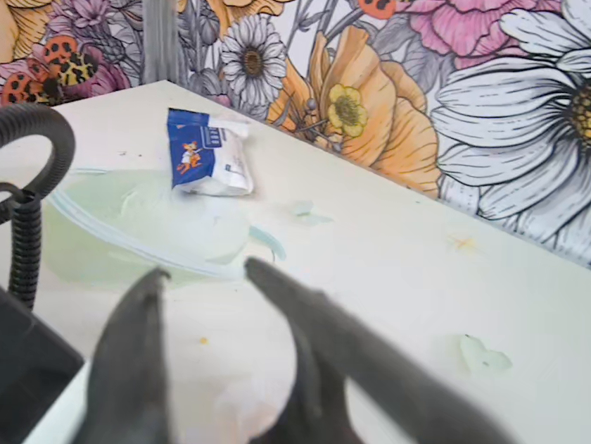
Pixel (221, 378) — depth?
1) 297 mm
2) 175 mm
1
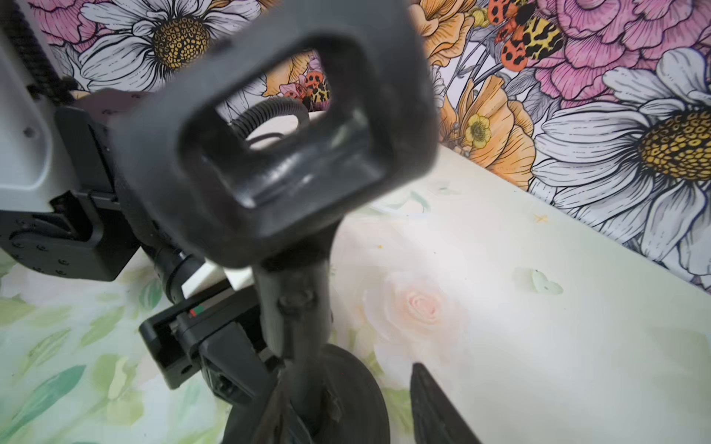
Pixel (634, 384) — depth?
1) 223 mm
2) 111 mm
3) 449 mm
1
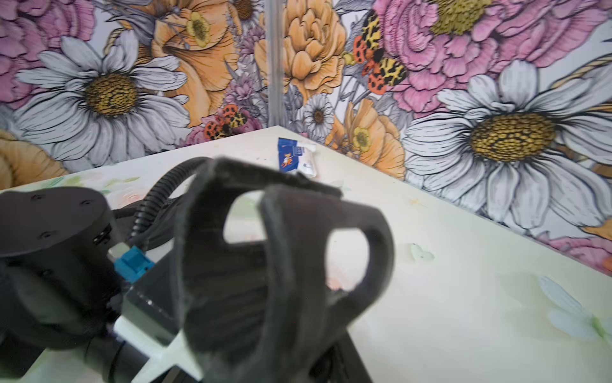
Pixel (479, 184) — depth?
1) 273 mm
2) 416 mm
2
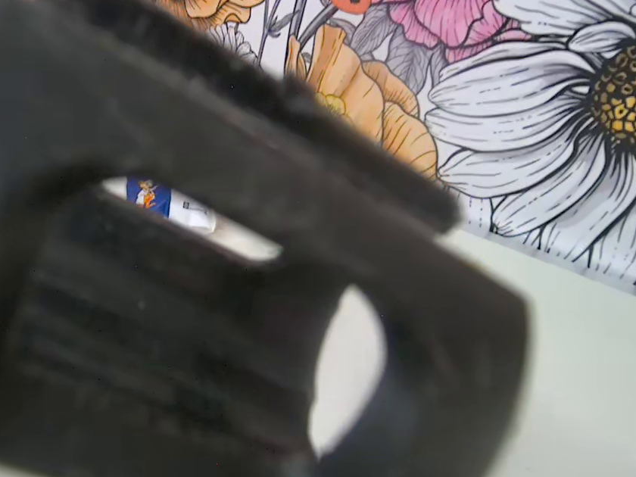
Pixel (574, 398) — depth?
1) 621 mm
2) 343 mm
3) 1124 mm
2
